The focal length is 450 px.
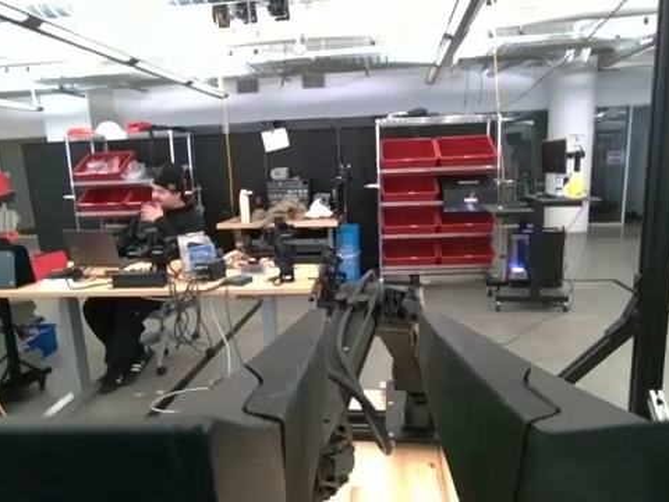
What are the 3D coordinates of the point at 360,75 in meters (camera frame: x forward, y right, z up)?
(5.096, 0.291, 1.972)

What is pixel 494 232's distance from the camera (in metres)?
4.351

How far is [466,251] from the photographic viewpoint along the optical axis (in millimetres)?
4485

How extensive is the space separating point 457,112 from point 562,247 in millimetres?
1975

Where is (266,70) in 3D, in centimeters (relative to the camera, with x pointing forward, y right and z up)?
(493.6, -73.9, 197.2)

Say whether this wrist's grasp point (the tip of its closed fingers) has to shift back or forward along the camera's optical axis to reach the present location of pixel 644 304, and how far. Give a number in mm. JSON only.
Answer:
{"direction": "forward", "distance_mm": 584}

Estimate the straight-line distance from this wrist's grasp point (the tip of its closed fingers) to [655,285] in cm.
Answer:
75.2

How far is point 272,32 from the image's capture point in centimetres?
437.2

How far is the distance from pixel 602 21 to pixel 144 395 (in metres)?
5.111

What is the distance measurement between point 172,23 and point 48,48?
1.502 m

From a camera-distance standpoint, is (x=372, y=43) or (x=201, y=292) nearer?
(x=201, y=292)

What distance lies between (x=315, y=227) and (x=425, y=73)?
2.271 metres

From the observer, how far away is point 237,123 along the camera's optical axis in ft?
16.973

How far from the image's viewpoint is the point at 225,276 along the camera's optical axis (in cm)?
227.3

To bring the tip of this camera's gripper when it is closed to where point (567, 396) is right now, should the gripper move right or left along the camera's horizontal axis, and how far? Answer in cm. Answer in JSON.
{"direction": "right", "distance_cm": 2.3}

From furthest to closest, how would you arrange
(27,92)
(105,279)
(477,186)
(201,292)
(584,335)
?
(27,92) > (477,186) > (584,335) > (105,279) > (201,292)

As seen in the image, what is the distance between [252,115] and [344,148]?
129.3cm

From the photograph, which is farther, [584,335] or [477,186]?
[477,186]

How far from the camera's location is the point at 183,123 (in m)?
5.158

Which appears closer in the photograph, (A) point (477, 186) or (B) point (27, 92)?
(A) point (477, 186)

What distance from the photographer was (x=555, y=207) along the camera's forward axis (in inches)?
152.01

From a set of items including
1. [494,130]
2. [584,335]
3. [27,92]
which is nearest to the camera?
[584,335]

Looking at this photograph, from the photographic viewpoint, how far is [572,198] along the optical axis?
350.8cm

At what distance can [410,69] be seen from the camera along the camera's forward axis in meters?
5.066

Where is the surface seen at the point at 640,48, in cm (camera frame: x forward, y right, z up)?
(492.0, 335.7, 222.5)

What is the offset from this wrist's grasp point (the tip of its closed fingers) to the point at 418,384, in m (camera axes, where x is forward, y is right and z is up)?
(0.633, 0.129, -0.200)

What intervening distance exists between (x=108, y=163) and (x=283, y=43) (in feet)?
7.024
